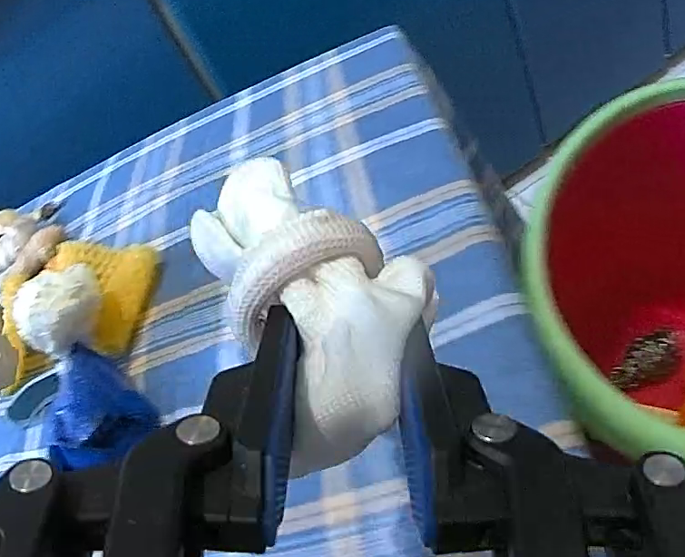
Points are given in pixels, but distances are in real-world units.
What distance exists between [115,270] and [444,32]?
636mm

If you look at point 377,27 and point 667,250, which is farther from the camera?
point 377,27

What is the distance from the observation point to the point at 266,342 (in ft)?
0.350

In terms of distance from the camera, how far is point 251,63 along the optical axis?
2.292 ft

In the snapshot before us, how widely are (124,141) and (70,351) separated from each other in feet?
1.583

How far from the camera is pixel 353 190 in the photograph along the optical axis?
1.104ft

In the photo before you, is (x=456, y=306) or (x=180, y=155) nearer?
(x=456, y=306)

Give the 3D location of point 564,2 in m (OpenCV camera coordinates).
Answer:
(0.385, -0.459, 0.812)

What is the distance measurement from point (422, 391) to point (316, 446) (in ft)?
0.094

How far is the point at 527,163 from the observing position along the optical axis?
1.007m

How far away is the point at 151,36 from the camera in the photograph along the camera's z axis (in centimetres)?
62.8

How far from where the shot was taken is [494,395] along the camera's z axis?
21.9cm

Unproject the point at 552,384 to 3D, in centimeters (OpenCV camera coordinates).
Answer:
(8.4, 4.5, 21.3)

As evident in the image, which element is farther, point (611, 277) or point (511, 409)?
point (611, 277)

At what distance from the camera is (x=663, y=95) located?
0.964ft

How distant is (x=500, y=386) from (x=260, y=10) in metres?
0.609

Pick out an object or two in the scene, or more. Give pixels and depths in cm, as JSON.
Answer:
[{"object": "blue plaid tablecloth", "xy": [349, 143], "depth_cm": 37.0}, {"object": "rolled cuff", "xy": [308, 247], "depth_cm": 11.9}]

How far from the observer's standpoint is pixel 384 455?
22.4 cm
